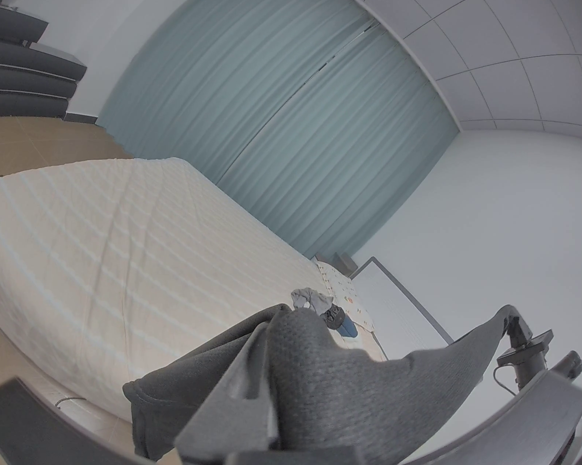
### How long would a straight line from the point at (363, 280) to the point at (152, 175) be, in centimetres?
about 191.9 cm

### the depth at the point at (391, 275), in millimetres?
about 1601 mm

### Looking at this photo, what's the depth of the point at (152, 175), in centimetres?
about 80.3 cm

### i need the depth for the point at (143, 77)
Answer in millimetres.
about 1237 mm

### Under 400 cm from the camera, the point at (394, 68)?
yes

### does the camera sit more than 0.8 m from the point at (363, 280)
yes

